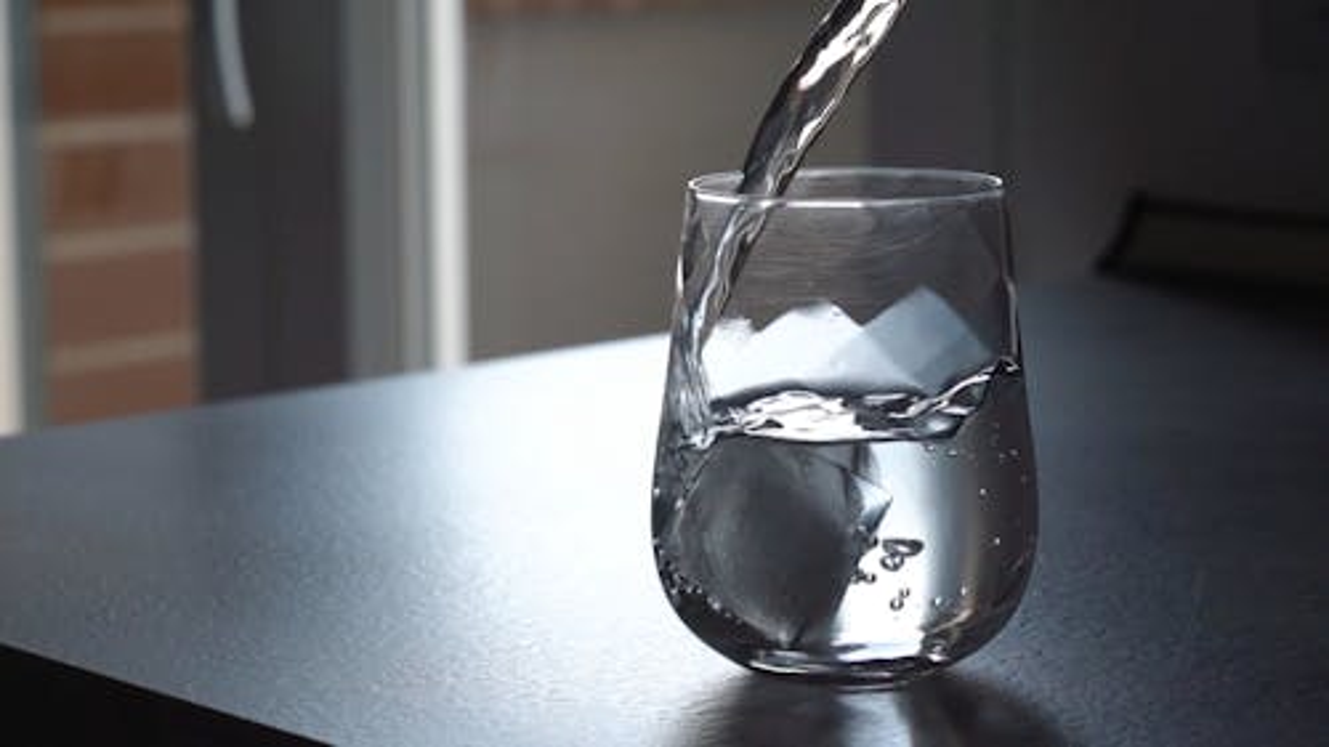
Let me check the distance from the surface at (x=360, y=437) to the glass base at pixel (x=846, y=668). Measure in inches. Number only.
13.9
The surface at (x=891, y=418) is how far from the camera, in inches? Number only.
34.5
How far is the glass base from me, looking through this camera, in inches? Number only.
34.7
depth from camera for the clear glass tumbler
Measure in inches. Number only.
34.4
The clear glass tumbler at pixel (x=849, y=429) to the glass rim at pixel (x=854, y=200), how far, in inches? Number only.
2.1
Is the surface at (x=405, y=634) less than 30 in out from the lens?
no
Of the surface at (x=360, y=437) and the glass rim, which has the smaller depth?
glass rim
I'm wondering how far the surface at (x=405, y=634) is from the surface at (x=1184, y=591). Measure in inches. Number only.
7.4
